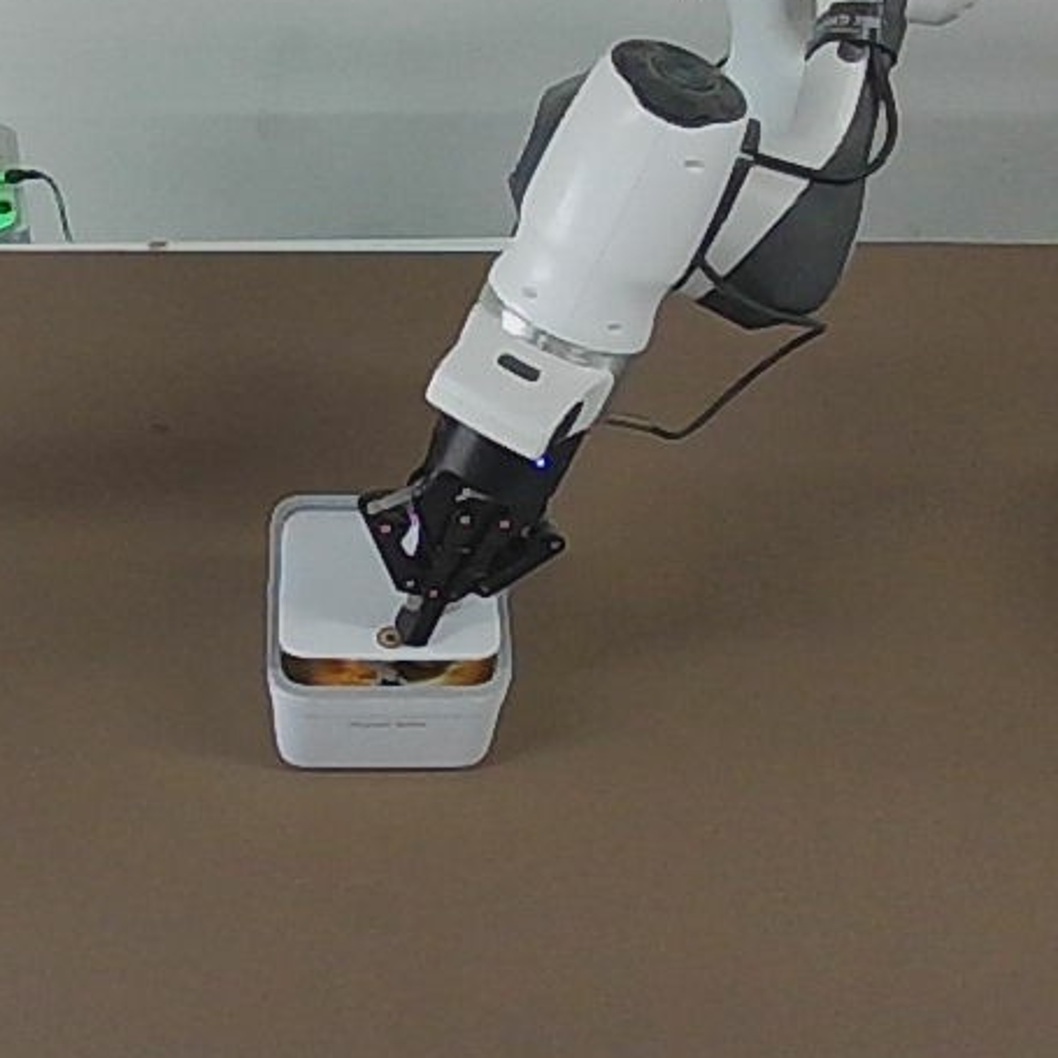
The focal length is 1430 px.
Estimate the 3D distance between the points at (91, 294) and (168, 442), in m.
0.180
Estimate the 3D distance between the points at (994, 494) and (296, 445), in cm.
54.0
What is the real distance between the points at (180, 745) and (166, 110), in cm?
117.6
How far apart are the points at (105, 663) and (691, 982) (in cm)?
43.9
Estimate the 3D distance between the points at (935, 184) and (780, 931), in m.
1.488
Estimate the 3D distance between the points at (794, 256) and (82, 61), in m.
1.317
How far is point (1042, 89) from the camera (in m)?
1.928
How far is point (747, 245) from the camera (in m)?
0.733
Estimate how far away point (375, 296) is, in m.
1.213
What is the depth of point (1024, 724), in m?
0.982
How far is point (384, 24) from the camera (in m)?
1.800
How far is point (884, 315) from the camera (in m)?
1.206
